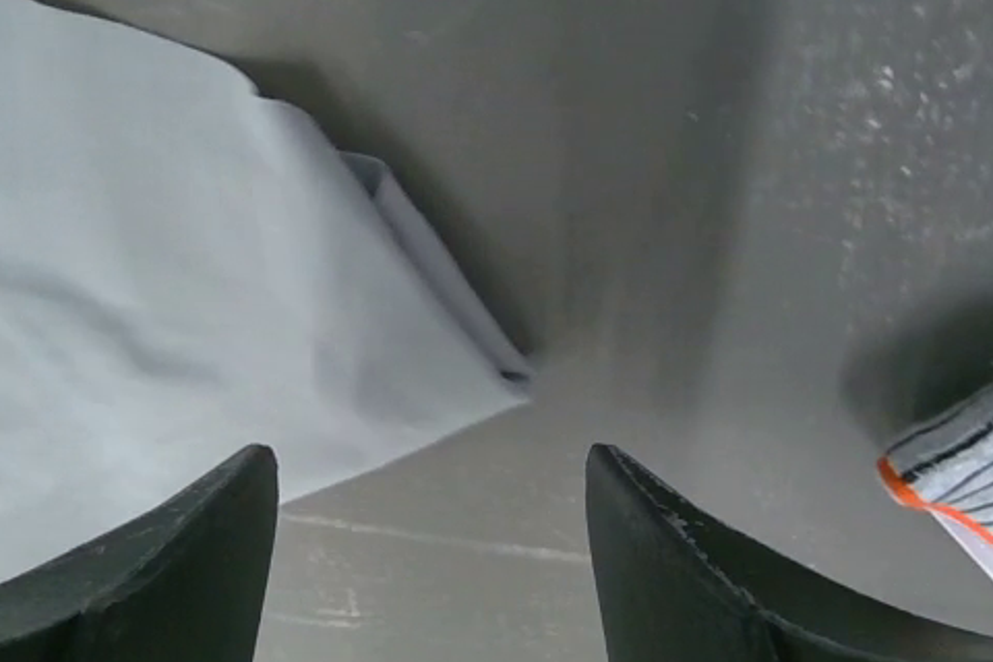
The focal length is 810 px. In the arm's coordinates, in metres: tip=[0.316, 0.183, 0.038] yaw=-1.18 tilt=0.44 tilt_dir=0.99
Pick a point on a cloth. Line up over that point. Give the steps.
Cloth: at (89, 267)
Going straight down, the gripper lands at: (461, 394)
Gap right in the picture ≈ -0.084 m
Gap up in the picture ≈ 0.019 m
Picture right, in the arm's axes = (cos(yaw), sin(yaw)) = (cos(-1.18), sin(-1.18)) = (0.381, -0.925)
Picture up, in the arm's axes = (-sin(yaw), cos(yaw)) = (0.925, 0.381)
Move = gap right * picture right + gap up * picture up = -0.084 * (0.381, -0.925) + 0.019 * (0.925, 0.381) = (-0.014, 0.085) m
New position = tip + move = (0.316, 0.183) + (-0.014, 0.085) = (0.302, 0.268) m
Length of the move = sqrt((-0.014)^2 + 0.085^2) = 0.086 m
Lined up already (within 0.02 m)? 0.086 >= 0.02, so no
